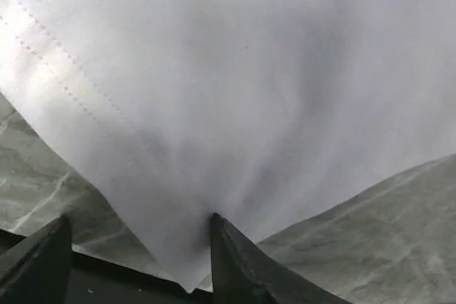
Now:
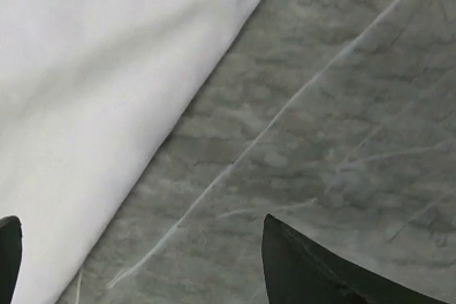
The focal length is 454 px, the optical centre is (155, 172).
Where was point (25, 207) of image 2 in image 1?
out of view
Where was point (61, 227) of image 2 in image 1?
out of view
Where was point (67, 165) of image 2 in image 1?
out of view
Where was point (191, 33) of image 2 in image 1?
out of view
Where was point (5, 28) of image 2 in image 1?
out of view
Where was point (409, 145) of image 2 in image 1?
out of view
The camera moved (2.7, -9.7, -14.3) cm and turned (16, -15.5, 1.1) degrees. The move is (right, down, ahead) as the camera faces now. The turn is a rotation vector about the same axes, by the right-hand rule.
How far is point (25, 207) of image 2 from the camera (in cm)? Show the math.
Match in image 1: out of view, so can't triangulate
Estimated depth: about 24.1 cm
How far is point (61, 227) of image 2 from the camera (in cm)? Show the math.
Match in image 1: out of view, so can't triangulate
Estimated depth: about 24.0 cm
